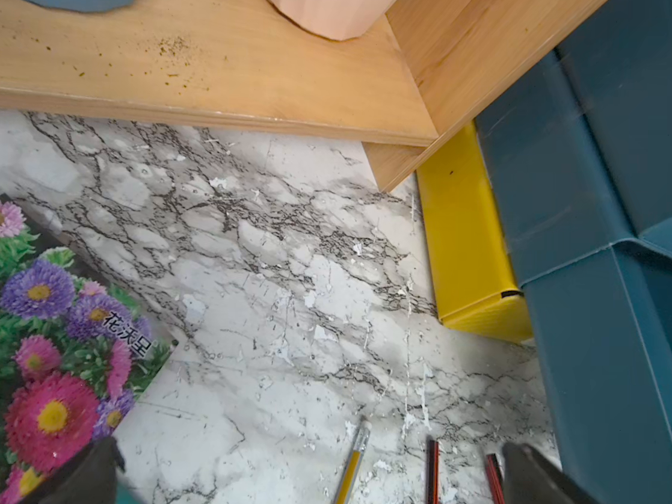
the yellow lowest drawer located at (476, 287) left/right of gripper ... Right
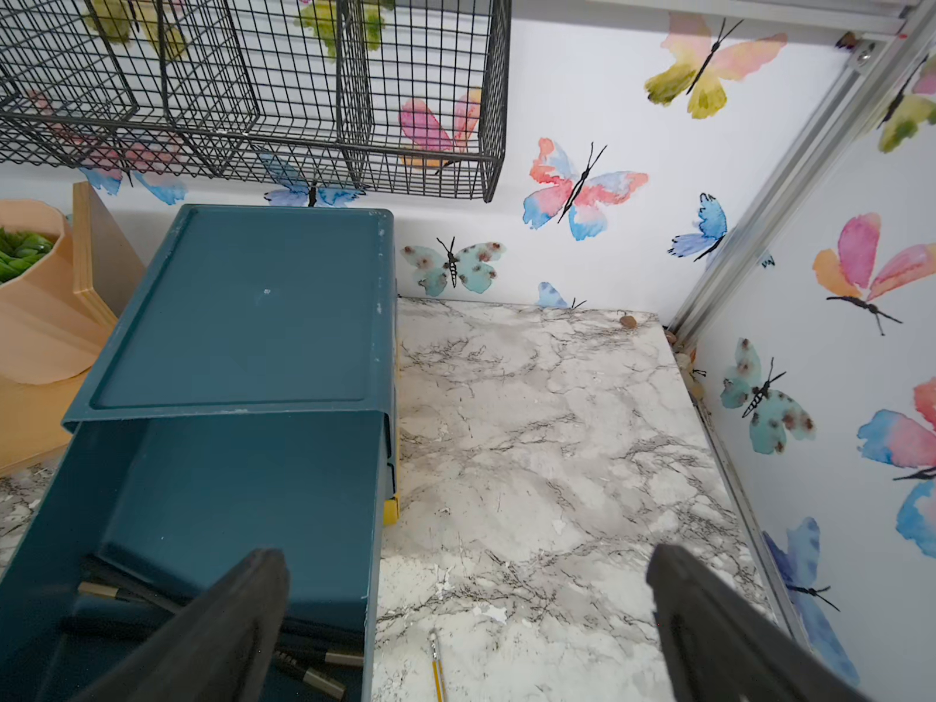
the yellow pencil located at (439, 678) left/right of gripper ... Left
